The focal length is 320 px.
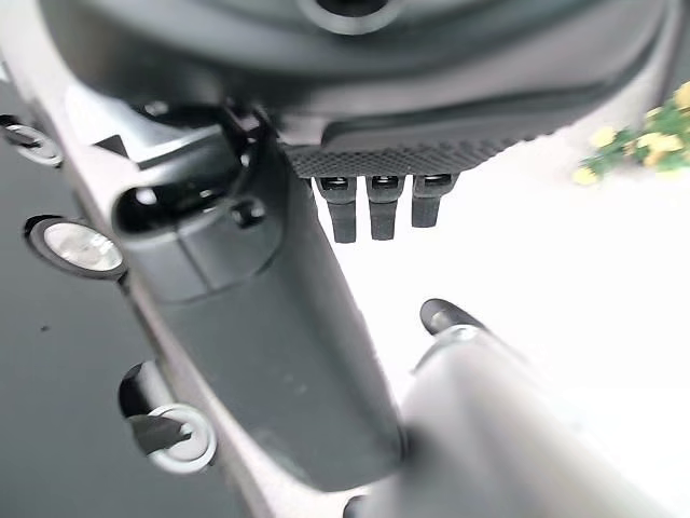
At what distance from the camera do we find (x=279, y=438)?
3.42 inches

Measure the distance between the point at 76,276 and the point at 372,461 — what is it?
83.4 cm

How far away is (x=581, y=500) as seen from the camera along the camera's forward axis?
3.16 inches

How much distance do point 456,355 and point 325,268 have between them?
0.578 ft

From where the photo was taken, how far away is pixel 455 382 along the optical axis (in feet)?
0.569

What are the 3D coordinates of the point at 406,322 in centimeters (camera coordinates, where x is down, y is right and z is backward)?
(9.1, 11.0, -54.7)

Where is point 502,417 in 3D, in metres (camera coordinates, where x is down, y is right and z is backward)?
(0.066, 0.072, -0.143)

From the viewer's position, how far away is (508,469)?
0.125 meters

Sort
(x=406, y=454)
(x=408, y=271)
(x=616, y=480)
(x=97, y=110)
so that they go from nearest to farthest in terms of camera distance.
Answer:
(x=97, y=110) < (x=616, y=480) < (x=406, y=454) < (x=408, y=271)

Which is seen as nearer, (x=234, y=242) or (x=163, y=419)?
(x=234, y=242)

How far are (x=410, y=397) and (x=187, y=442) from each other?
56.9 cm

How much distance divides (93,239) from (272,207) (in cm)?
98.4

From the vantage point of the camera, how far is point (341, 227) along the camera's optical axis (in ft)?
0.509

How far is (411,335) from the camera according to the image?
54.1cm

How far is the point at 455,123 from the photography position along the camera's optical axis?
6.1 centimetres

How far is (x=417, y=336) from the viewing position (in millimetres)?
538

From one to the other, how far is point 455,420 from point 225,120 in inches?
6.00

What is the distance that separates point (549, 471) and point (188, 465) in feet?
2.069

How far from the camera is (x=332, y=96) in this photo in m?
0.051

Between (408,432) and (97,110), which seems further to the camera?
(408,432)

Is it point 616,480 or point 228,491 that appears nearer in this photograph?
point 616,480

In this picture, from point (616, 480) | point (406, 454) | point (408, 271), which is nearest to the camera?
point (616, 480)

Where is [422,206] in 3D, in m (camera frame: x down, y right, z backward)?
(-0.028, 0.036, -0.146)
